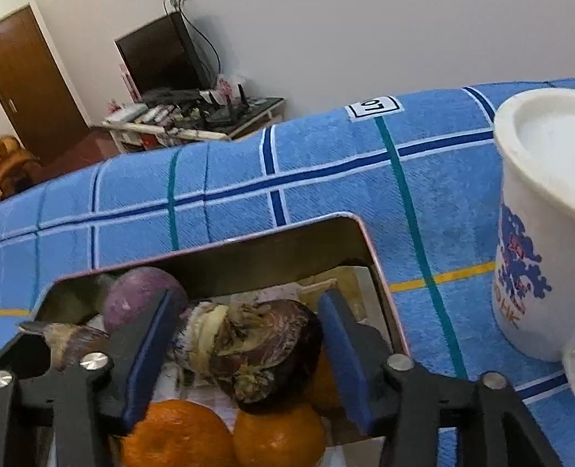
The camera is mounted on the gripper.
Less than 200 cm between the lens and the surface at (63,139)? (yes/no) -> no
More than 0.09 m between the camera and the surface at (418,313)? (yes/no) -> yes
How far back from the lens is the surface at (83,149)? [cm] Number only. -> 340.0
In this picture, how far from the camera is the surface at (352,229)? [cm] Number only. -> 16.8
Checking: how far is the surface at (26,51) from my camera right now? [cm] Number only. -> 274.9
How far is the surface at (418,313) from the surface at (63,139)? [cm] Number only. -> 462.1
